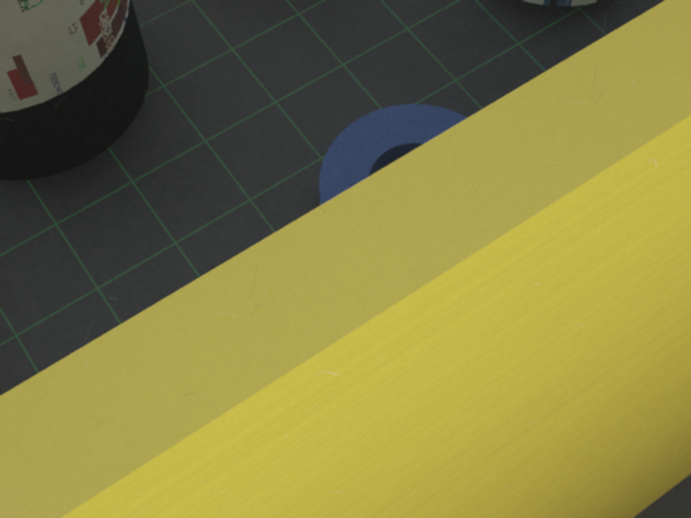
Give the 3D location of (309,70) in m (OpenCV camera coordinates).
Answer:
(-0.014, -0.071, 0.394)

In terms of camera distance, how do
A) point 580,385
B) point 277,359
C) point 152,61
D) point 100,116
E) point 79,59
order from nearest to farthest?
point 277,359 → point 580,385 → point 79,59 → point 100,116 → point 152,61

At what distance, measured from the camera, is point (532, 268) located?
0.18 meters

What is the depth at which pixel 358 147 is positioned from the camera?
0.35m

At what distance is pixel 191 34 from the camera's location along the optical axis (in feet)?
1.32

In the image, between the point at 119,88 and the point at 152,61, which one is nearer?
the point at 119,88

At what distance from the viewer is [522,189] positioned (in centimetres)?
16.0

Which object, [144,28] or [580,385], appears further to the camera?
[144,28]

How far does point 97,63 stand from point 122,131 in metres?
0.04

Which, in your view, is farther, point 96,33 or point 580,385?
point 96,33

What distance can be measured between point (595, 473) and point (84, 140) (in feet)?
0.90

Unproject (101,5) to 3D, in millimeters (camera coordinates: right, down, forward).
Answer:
(-77, -80, 331)

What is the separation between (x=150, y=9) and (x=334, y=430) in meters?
0.27

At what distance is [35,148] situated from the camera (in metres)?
0.36

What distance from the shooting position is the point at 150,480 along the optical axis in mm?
146

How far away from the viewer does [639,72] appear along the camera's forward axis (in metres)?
0.17

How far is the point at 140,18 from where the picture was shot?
0.41 metres

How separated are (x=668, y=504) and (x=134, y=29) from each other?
752 mm

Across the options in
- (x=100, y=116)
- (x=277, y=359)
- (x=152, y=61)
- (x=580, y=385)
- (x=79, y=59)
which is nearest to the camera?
(x=277, y=359)

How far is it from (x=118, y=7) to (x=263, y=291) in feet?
0.72

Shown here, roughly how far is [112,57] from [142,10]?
0.06 metres

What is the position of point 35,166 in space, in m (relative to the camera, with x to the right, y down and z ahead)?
(-0.108, -0.032, 0.365)

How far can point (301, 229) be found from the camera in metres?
0.16
